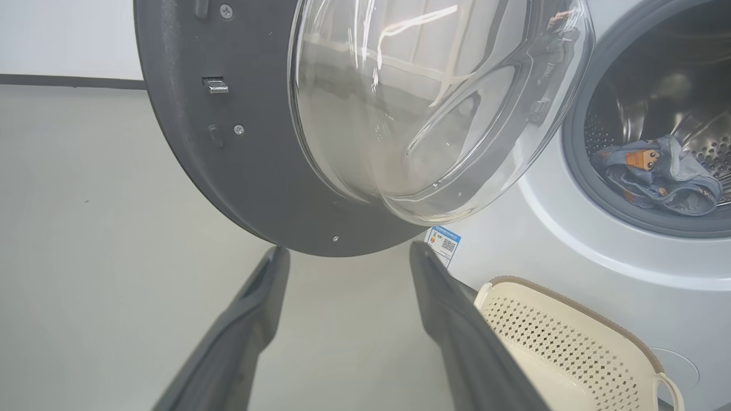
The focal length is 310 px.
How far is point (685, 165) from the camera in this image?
17.14 inches

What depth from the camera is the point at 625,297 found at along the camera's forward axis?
48.9cm

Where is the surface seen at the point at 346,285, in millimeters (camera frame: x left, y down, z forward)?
(39, 165, 627)

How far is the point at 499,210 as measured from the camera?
0.55m

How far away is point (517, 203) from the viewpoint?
1.736 ft

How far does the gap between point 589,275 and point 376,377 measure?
0.39 m

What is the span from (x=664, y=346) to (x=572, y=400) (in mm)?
172

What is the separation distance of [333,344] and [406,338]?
135mm

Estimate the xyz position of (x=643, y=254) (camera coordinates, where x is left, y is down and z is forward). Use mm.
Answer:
(-429, 76, 462)

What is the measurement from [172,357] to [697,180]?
2.660 feet

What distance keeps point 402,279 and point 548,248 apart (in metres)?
0.29

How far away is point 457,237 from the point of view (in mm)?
638

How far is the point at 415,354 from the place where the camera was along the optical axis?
1.782ft

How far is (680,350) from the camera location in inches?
18.45

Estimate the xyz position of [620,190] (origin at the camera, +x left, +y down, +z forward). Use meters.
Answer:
(-0.402, -0.023, 0.473)

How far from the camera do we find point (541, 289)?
0.55 m

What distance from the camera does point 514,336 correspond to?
59.6cm

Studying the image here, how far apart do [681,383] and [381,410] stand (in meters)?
0.50
